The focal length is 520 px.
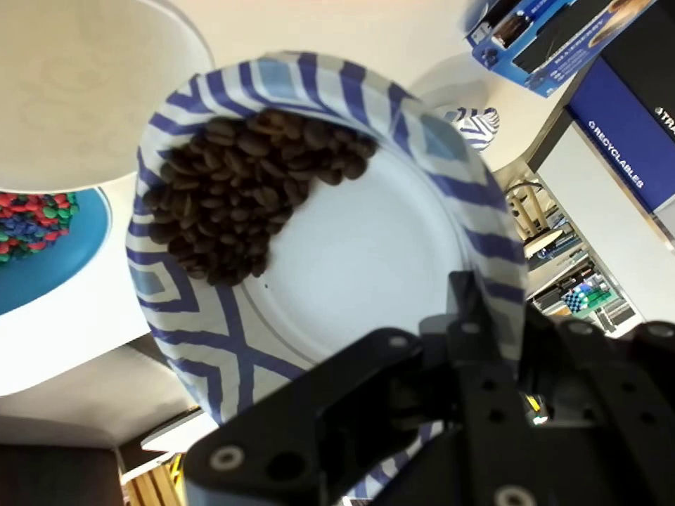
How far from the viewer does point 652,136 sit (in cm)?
212.6

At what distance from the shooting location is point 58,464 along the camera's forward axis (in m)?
1.82

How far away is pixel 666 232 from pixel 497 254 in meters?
2.78

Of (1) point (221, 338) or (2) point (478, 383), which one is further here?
(1) point (221, 338)

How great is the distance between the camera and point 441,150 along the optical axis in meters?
0.12

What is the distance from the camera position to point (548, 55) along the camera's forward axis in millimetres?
428

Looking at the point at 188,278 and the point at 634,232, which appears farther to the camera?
the point at 634,232

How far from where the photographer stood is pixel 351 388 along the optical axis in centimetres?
10.2

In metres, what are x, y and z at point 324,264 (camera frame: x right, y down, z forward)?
(-0.005, 0.005, 0.205)

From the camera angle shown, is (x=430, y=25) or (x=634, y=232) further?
(x=634, y=232)

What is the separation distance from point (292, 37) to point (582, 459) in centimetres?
32.0

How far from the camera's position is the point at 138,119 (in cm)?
20.8

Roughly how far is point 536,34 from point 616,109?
2221 millimetres

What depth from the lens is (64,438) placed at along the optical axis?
184.4 cm

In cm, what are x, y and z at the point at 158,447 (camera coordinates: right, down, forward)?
(-48.0, 52.6, 144.1)

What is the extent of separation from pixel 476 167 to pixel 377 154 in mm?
56

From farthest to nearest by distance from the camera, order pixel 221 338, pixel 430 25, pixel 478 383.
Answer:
pixel 430 25 → pixel 221 338 → pixel 478 383

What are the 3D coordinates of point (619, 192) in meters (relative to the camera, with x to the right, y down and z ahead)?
(1.422, -0.307, 2.492)

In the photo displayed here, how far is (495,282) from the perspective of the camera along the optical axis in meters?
0.13

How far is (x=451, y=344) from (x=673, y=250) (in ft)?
8.95

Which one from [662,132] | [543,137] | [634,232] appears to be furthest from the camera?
[543,137]

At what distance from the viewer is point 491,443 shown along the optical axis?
0.259ft
